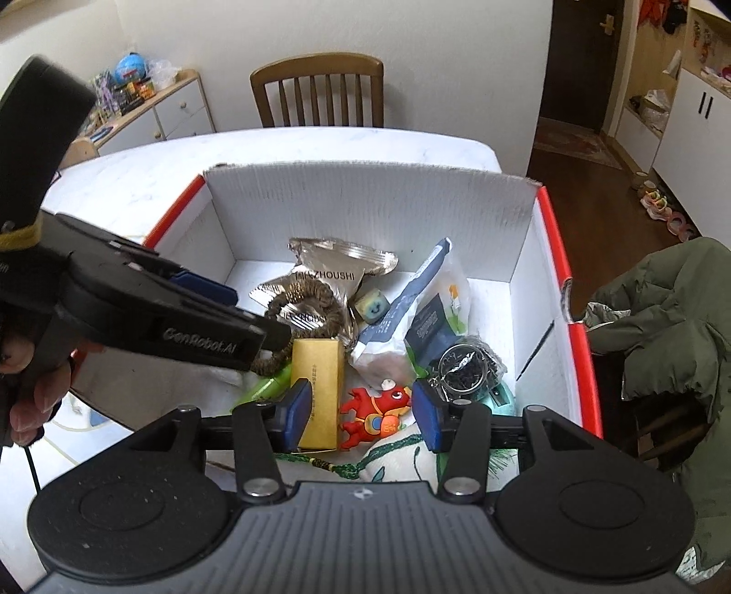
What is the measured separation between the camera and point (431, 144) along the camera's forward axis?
46.9 cm

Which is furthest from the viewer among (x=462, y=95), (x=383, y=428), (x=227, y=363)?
(x=462, y=95)

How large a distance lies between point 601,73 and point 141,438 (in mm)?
3135

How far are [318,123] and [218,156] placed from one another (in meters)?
0.696

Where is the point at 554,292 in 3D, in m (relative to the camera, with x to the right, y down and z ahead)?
(0.109, -0.007, 0.172)

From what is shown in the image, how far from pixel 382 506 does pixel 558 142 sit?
8.852ft

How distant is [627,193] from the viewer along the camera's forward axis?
1.627 meters

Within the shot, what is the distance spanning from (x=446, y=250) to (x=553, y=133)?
262.0cm

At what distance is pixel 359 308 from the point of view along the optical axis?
24.2cm

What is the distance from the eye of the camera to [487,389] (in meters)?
0.195

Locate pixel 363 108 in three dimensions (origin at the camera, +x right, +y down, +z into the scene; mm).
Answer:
(5, -663, 1018)

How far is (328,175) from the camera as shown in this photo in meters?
0.249

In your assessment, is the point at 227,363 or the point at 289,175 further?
the point at 289,175

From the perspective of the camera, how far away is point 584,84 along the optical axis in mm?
1842

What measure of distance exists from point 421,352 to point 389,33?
3.688 ft

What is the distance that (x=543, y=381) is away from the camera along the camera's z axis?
177 mm

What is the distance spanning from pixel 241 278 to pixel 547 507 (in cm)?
32.0

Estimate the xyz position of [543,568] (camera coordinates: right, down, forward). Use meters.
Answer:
(0.027, 0.039, 0.034)

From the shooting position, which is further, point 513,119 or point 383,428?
point 513,119

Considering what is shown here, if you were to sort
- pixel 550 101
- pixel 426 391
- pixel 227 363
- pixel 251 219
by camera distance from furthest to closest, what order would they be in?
pixel 550 101 → pixel 251 219 → pixel 227 363 → pixel 426 391

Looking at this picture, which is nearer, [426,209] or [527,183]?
[527,183]

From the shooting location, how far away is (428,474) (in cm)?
13.4

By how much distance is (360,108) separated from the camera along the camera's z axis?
997 mm
